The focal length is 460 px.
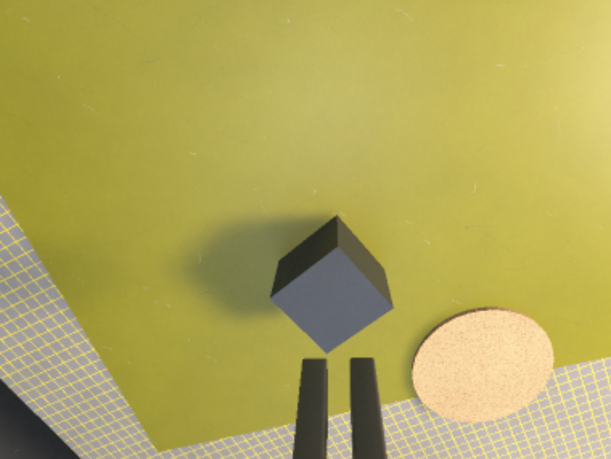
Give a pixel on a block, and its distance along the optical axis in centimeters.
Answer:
(332, 285), 23.1 centimeters

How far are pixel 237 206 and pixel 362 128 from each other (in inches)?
3.27

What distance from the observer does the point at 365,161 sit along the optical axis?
9.96 inches

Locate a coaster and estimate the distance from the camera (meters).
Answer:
(483,364), 0.294 meters

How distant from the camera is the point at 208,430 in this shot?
33.2 cm

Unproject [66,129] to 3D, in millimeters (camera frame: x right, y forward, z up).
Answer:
(-126, 256, 52)

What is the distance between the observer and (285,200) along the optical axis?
264 millimetres

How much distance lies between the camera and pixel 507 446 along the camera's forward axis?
0.328 m

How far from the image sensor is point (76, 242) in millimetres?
280

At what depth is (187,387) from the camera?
31.8 centimetres

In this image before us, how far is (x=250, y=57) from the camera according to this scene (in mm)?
237

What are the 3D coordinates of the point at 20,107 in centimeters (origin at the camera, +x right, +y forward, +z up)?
(-14.7, 25.3, 6.2)

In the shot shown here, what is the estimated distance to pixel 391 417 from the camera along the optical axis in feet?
1.057
